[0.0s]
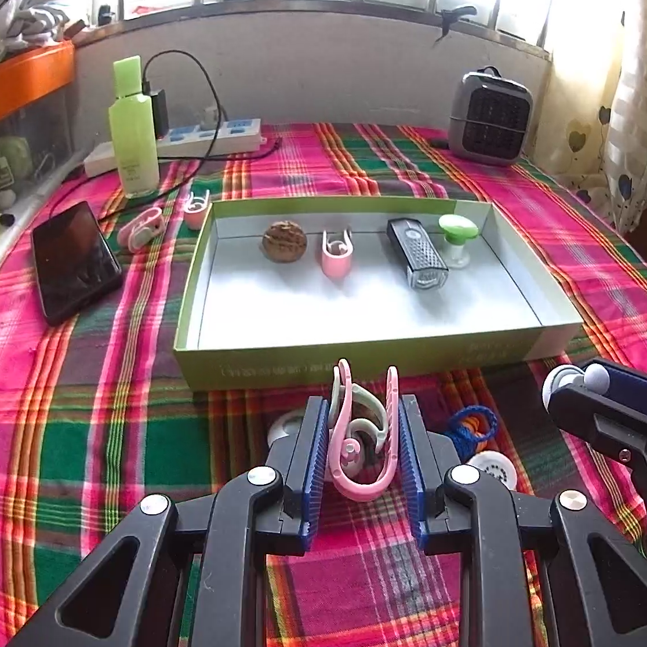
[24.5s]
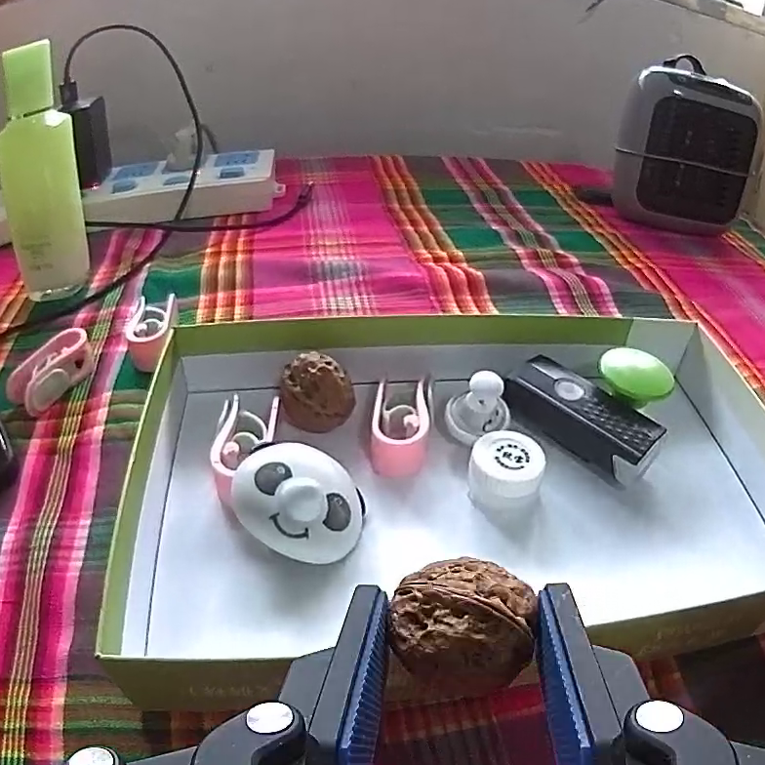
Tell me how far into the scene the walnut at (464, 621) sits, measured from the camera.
107 mm
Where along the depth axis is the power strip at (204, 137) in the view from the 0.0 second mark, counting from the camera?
382 mm
